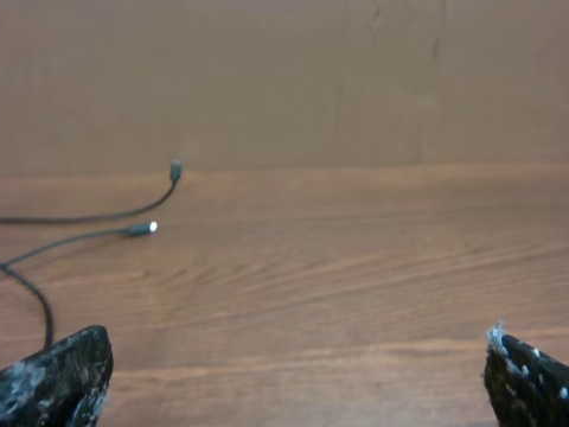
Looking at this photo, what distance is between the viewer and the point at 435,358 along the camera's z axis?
0.971 ft

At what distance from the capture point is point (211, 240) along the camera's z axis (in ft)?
1.46

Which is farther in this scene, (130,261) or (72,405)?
(130,261)

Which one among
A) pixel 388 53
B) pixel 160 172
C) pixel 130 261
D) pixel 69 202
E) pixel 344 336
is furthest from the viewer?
pixel 160 172

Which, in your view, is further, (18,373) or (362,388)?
(362,388)

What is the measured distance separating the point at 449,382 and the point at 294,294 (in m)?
0.15

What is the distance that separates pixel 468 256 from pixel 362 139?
0.917ft

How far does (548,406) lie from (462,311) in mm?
297

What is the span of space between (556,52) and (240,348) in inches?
25.69

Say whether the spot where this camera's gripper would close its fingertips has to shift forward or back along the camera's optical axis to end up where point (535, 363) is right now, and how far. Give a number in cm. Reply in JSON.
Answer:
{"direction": "back", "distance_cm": 2.1}

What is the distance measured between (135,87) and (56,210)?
0.20 meters

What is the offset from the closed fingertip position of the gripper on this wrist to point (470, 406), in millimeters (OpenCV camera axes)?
(126, 101, 165)

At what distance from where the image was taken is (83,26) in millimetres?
514

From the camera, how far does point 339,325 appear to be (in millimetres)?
329

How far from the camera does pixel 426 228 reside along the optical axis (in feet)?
1.52

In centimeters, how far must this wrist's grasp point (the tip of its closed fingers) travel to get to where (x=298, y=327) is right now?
24.0

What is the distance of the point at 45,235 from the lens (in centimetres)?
45.4

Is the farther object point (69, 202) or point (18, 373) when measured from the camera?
point (69, 202)

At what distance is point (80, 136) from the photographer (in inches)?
22.89

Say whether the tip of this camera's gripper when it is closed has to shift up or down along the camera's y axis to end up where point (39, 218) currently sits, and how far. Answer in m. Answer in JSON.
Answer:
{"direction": "up", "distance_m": 0.027}

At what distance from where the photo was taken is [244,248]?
430 millimetres

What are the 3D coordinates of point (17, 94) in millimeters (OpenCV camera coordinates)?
(-368, -164, 546)

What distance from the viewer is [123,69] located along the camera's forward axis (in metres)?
0.54

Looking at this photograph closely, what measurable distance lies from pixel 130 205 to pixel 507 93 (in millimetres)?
604

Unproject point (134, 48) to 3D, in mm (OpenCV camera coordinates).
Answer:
(-203, -225, 532)

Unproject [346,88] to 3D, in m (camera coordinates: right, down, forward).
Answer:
(0.095, -0.190, 0.582)

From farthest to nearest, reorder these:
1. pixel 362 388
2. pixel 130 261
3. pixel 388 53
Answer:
pixel 388 53 → pixel 130 261 → pixel 362 388
